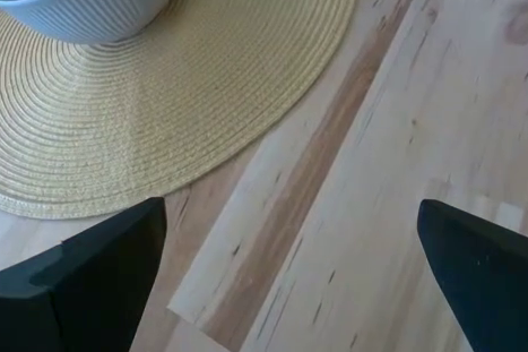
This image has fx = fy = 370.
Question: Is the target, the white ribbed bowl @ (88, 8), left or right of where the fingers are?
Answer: Left.

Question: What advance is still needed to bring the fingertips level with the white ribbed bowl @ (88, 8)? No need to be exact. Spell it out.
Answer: Six inches.

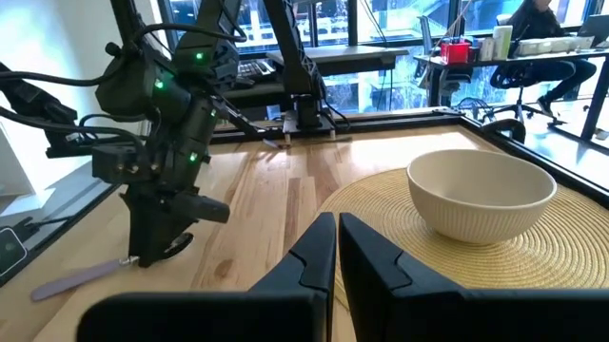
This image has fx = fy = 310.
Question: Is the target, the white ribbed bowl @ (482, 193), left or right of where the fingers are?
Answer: Right.

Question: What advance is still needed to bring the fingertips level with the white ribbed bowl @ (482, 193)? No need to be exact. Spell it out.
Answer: Ten inches.

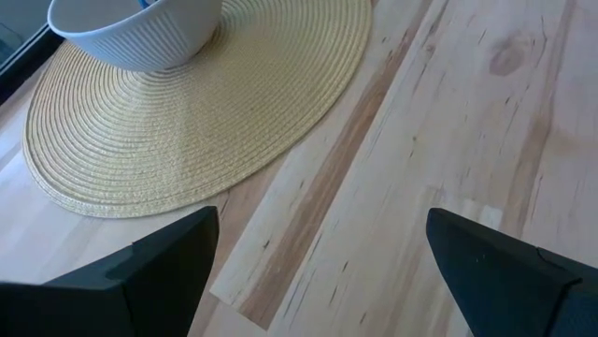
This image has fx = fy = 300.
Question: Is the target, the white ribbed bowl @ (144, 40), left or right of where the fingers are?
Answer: Left.

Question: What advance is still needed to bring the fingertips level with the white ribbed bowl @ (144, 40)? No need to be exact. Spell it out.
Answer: Six inches.

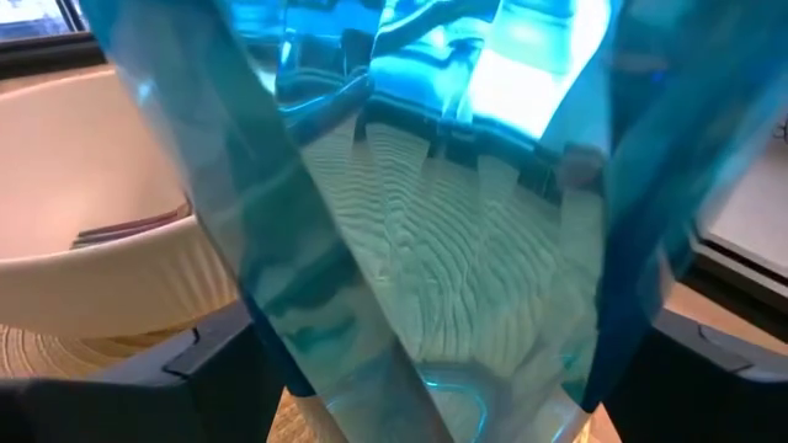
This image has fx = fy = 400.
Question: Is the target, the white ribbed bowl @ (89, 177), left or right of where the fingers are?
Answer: Left.

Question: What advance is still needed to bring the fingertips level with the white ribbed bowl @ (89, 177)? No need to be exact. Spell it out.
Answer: Four inches.

